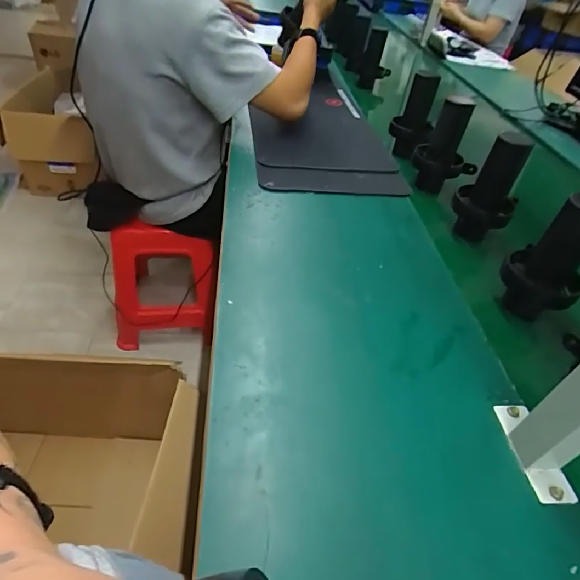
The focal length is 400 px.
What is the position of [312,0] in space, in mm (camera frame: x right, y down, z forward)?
(50, -650, 890)

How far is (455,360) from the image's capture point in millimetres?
475

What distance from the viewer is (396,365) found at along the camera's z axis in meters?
0.467

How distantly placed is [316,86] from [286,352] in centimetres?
95.5

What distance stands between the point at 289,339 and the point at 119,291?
900 mm

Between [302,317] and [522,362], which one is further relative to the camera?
[522,362]

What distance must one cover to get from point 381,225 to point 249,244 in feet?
0.749

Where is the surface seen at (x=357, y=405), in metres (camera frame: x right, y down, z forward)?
(0.073, 0.125, 0.428)

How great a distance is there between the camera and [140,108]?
79.0cm

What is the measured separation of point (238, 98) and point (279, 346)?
0.582 meters

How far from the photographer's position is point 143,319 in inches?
48.79

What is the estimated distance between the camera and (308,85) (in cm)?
83.3

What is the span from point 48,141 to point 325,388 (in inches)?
68.89

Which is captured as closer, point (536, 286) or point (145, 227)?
point (536, 286)

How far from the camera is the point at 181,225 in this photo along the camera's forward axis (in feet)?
3.479

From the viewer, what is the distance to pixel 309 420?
0.411m

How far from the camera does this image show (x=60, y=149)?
1.658 m

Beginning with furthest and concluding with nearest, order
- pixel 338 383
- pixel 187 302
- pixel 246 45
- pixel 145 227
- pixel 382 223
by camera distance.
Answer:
pixel 187 302
pixel 145 227
pixel 246 45
pixel 382 223
pixel 338 383

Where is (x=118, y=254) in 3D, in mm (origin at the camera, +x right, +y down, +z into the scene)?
(-485, -102, 1123)

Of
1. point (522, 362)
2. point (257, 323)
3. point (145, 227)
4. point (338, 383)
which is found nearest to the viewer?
point (338, 383)

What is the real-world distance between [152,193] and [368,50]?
32.27 inches

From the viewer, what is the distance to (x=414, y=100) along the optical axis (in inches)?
33.27

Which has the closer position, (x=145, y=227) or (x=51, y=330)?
(x=145, y=227)
